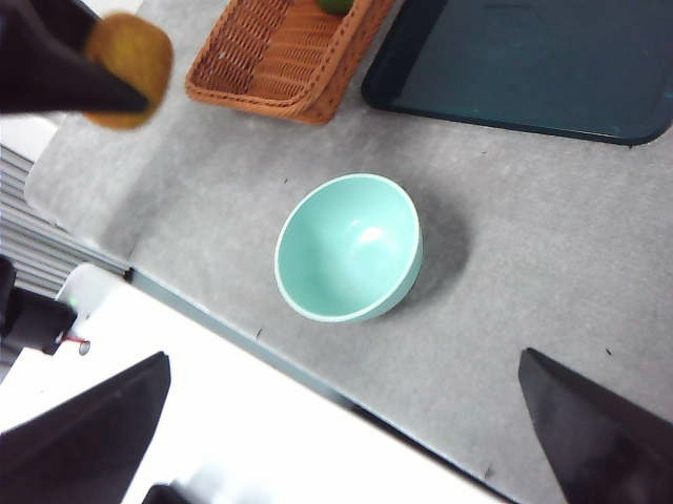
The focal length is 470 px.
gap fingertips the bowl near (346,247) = 28.7 cm
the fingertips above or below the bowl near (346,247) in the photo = below
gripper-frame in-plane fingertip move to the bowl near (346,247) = 0.1 cm right and 7.3 cm down
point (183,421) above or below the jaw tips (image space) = below
